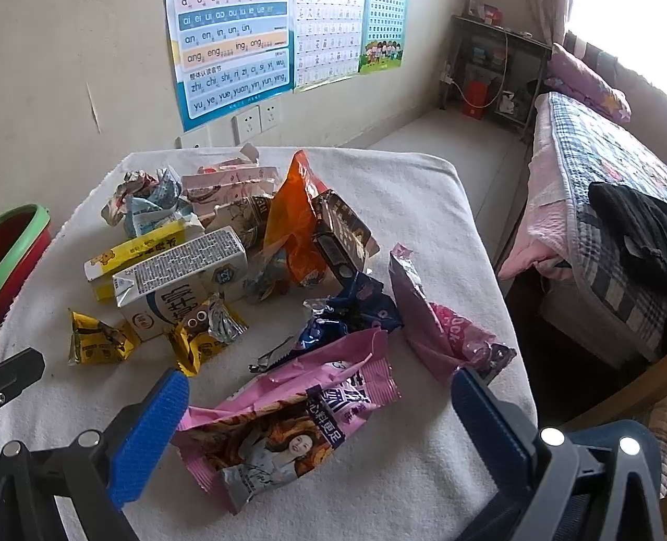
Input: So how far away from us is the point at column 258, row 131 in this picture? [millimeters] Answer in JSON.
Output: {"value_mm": 845}
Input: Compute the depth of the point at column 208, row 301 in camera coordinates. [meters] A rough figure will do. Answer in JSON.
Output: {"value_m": 0.21}
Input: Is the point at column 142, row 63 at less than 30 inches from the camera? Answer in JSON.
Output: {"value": true}
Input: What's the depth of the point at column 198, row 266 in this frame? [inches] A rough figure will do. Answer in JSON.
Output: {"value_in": 9}
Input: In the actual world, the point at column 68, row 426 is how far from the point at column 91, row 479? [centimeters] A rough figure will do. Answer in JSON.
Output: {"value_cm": 22}
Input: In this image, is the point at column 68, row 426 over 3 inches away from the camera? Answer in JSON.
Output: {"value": true}
